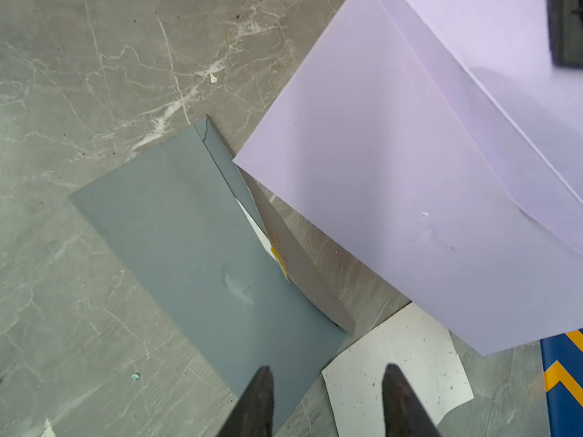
[request] Could you work out the full three-part move from my fingertips to the lavender envelope at pixel 473,146 (millimetres)?
[reply] right by 61; up by 47; forward by 70
[request] How far ahead of your fingertips is the grey envelope at pixel 189,229, counting only the way the gripper faces (millimetres)? Leave out the unit.
[reply] 141
[request] Checking alignment with the grey envelope at pixel 189,229: does the arm go left or right?
[reply] left
